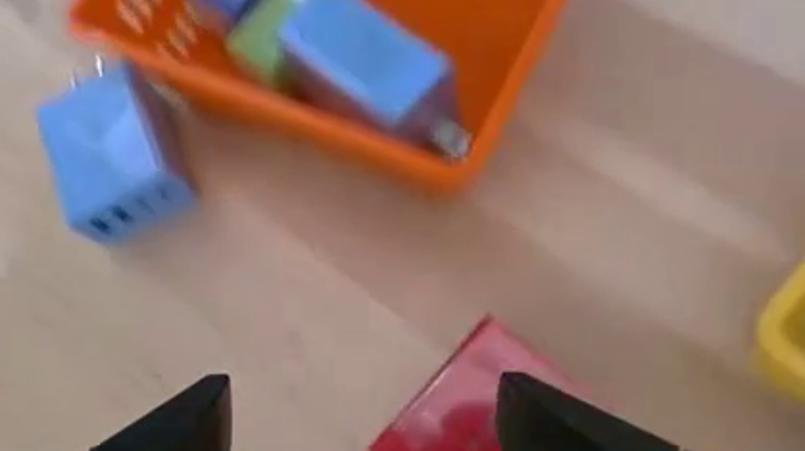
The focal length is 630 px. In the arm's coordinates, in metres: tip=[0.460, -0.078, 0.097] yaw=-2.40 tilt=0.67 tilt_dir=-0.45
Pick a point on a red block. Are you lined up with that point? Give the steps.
Red block: pixel (473, 442)
Going straight down, the gripper lands at: (426, 426)
Error right in the picture ≈ 0.013 m
Error up in the picture ≈ -0.005 m
Picture right, in the arm's axes = (cos(yaw), sin(yaw)) = (cos(-2.40), sin(-2.40)) = (-0.737, -0.675)
Picture up, in the arm's axes = (-sin(yaw), cos(yaw)) = (0.675, -0.737)
Move = error right × picture right + error up × picture up = 0.013 × (-0.737, -0.675) + (-0.005) × (0.675, -0.737) = (-0.013, -0.005) m
Target = tip + move = (0.460, -0.078) + (-0.013, -0.005) = (0.447, -0.083) m
Length of the move = √((-0.013)² + (-0.005)²) = 0.014 m
Lined up (within 0.02 m)? 0.014 < 0.02, so yes
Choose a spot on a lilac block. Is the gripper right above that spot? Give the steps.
Lilac block: pixel (116, 146)
Going straight down, the gripper lands at: (426, 426)
Error right in the picture ≈ -0.111 m
Error up in the picture ≈ 0.104 m
Picture right, in the arm's axes = (cos(yaw), sin(yaw)) = (cos(-2.40), sin(-2.40)) = (-0.737, -0.675)
Picture up, in the arm's axes = (-sin(yaw), cos(yaw)) = (0.675, -0.737)
Move = error right × picture right + error up × picture up = -0.111 × (-0.737, -0.675) + 0.104 × (0.675, -0.737) = (0.152, -0.002) m
Target = tip + move = (0.460, -0.078) + (0.152, -0.002) = (0.612, -0.080) m
Length of the move = √(0.152² + (-0.002)²) = 0.152 m
Lined up (within 0.02 m)? 0.152 ≥ 0.02, so no
